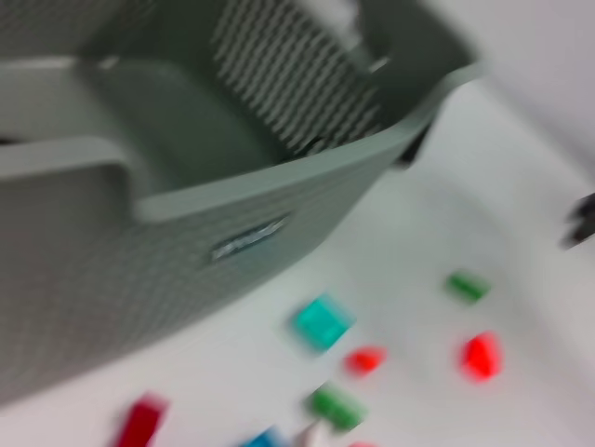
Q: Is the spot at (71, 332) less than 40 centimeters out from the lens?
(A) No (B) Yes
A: B
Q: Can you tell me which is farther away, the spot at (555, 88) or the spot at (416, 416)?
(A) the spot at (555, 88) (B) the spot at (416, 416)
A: A
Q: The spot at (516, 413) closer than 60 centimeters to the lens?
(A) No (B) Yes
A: B
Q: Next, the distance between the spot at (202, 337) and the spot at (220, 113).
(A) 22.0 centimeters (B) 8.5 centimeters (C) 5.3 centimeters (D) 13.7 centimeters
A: A
